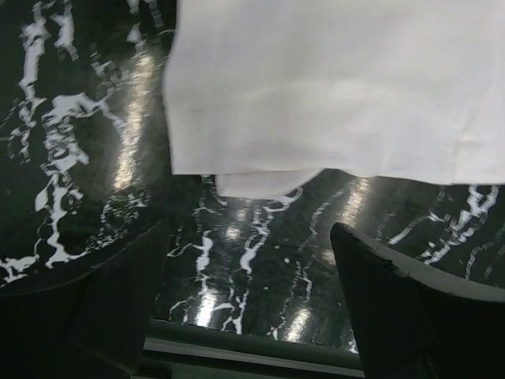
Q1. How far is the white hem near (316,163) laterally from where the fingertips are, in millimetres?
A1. 44 millimetres to the right

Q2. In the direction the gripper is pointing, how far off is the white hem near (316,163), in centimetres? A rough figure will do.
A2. About 7 centimetres

